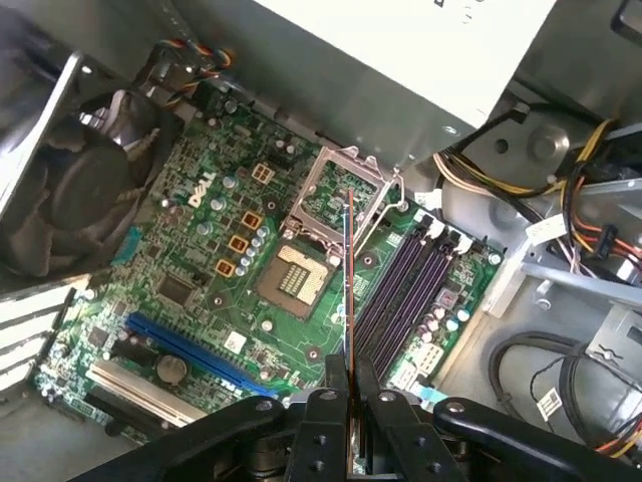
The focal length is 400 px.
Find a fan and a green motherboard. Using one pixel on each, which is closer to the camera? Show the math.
Fan: pixel (70, 213), depth ≈ 16.4 cm
Green motherboard: pixel (208, 266), depth ≈ 27.1 cm
Comparison: 16.4 < 27.1
Answer: fan
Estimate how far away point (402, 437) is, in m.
0.090
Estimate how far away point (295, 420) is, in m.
0.109
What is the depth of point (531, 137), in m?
0.274
